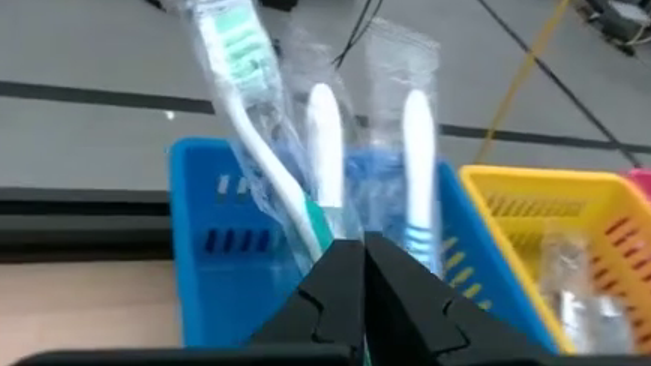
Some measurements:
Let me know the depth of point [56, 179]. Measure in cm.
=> 122.2 centimetres
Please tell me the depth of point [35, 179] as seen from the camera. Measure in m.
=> 1.201 metres
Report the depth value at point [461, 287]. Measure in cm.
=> 18.9 centimetres
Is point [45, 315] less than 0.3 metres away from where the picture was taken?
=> yes
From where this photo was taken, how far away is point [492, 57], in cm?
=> 275.6 centimetres
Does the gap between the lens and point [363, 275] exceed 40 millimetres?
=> yes
